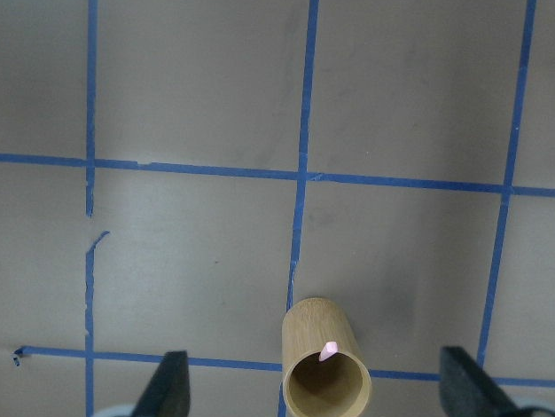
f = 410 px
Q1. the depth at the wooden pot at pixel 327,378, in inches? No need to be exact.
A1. 18 inches

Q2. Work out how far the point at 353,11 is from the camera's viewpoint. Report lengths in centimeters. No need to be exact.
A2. 45 centimeters

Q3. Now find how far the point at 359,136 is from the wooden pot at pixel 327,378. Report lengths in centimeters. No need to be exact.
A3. 27 centimeters

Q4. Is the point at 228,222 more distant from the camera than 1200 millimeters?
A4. No

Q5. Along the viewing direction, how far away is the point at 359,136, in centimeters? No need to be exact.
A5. 47 centimeters

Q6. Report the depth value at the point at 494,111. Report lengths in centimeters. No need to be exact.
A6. 46 centimeters

